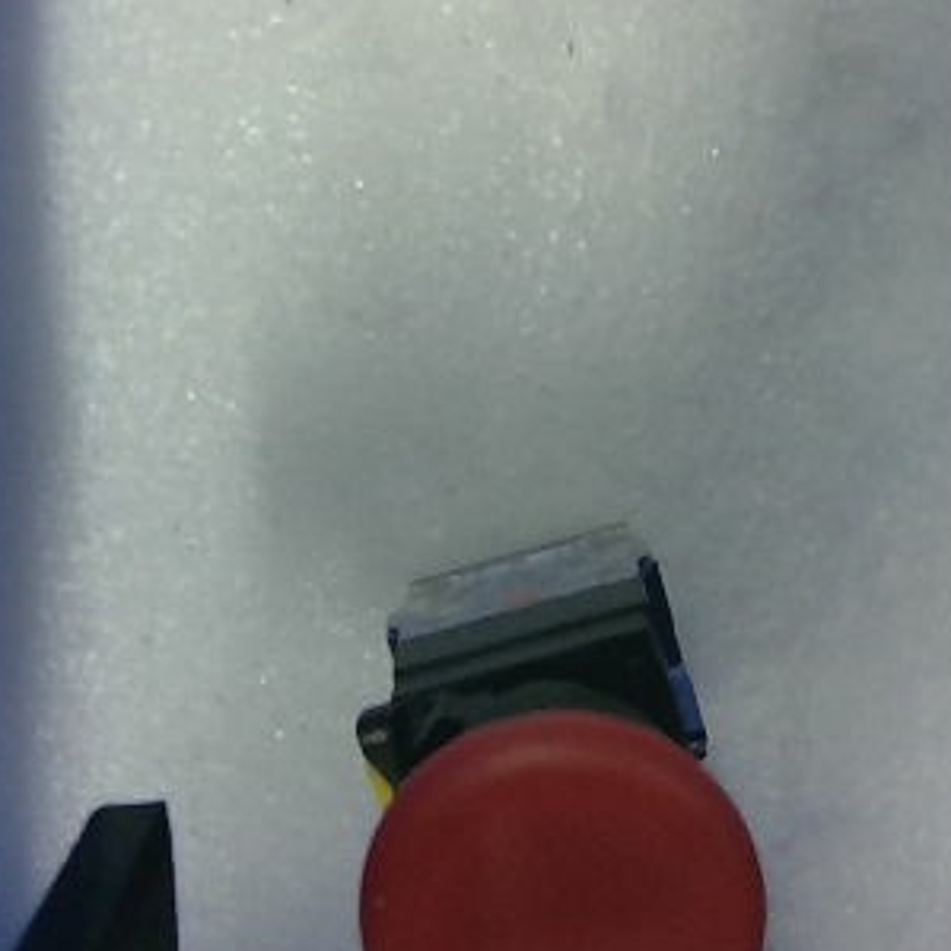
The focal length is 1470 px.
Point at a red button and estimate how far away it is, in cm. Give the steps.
Location: (564, 888)
Opposite edges: (364, 888), (761, 888)
Apparent size = 761 - 364 = 397 px
Physical size ≈ 3.7 cm
Distance = focal length · physical size / apparent size = 1470 · 3.7 / 397 = 13.7 cm
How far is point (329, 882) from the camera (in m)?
0.217
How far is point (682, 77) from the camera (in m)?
0.205
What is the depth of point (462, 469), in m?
0.211
